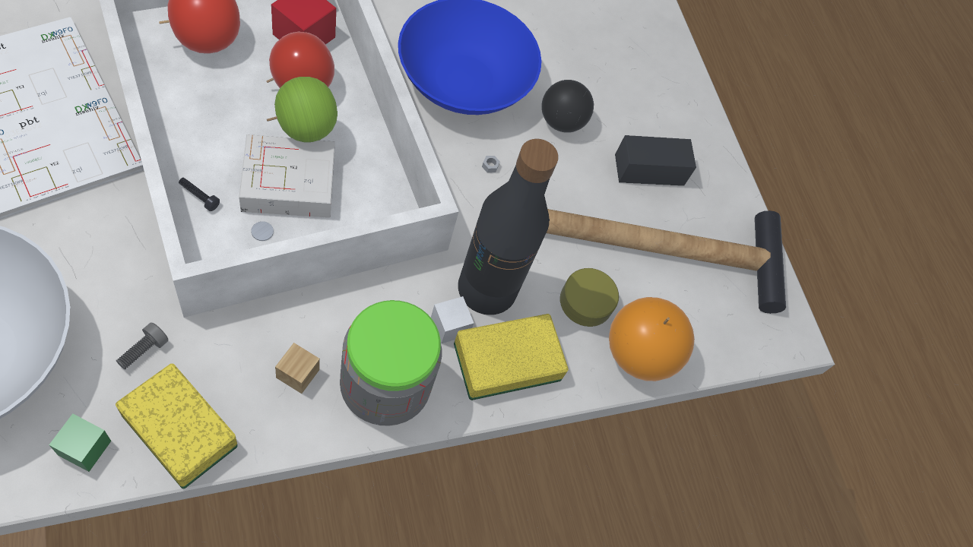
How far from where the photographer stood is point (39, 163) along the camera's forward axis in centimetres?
86.9

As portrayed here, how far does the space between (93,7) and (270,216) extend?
322mm

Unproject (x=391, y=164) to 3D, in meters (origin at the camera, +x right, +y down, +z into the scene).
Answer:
(-0.099, -0.113, 0.945)

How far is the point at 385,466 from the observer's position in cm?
172.6

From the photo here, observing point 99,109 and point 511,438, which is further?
point 511,438

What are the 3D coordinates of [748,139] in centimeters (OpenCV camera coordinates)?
(65.0, -33.3, 225.6)

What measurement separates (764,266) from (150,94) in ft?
2.160

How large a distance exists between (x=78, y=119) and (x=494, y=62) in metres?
0.441

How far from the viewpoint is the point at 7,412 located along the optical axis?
70.6 centimetres

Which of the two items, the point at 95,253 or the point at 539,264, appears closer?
the point at 95,253

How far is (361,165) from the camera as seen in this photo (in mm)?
938

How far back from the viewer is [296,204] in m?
0.879

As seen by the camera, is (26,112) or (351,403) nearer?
(351,403)

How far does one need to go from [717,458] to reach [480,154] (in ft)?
3.668

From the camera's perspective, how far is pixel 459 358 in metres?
0.852

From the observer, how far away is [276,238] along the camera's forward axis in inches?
34.75

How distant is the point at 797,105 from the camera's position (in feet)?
7.669
